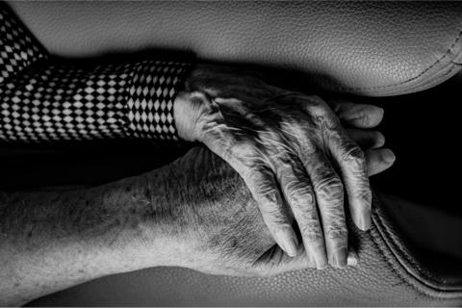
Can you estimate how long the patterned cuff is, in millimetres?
about 59 millimetres
